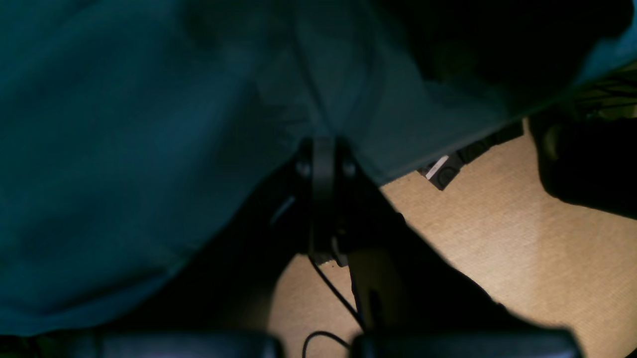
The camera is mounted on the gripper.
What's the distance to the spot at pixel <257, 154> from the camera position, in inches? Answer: 7.0in
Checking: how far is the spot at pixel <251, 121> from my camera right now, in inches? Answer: 6.8in
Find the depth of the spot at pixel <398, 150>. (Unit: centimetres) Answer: 17.6cm
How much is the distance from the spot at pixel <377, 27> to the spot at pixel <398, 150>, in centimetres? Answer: 7.6cm
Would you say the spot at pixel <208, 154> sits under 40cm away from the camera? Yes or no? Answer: Yes
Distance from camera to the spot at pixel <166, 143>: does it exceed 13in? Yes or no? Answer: No
